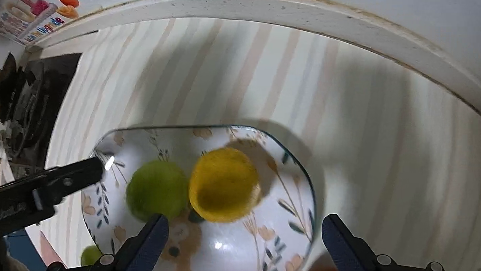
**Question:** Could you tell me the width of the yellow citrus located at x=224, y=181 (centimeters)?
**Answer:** roughly 5.1 centimetres

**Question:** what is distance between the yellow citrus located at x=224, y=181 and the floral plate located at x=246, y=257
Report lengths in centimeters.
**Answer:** roughly 8.8 centimetres

